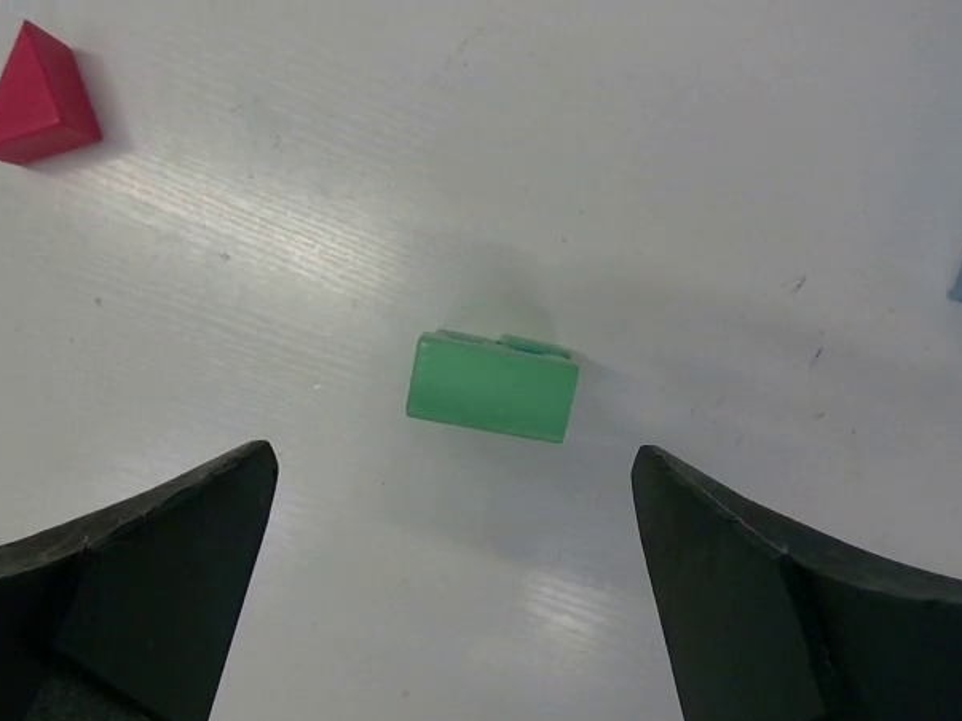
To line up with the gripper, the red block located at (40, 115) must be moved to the right in this image.
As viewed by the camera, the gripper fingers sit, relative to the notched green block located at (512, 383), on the left.
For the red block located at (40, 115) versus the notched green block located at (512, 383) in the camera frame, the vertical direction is up.
